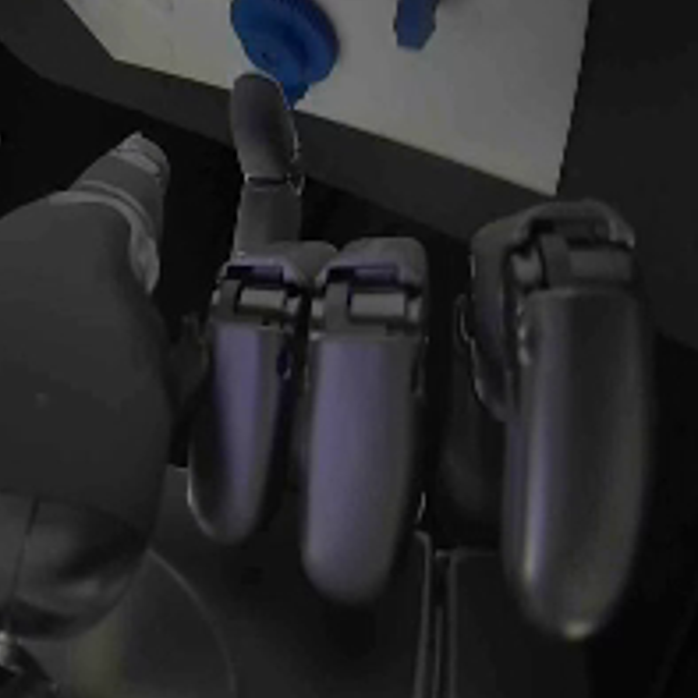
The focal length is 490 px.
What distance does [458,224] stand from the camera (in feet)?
1.194

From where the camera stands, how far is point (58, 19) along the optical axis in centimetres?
37.9

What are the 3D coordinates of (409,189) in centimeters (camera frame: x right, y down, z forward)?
(4.8, -9.3, 36.2)

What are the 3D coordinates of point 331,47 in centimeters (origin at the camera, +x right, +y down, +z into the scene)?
(-0.4, -11.9, 22.5)

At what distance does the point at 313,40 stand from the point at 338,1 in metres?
0.022

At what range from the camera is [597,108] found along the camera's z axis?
0.195 m

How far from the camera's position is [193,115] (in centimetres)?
44.3

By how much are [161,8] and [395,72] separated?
0.558 ft

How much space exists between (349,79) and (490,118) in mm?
83

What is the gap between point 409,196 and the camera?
37.3 cm

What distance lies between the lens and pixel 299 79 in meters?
0.242

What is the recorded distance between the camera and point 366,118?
0.289m

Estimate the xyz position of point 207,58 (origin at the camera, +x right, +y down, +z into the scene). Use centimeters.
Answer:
(-9.7, -16.8, 31.2)

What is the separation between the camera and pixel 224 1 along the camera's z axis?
9.47 inches

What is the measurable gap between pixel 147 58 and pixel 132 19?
54 mm

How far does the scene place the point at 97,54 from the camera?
423mm
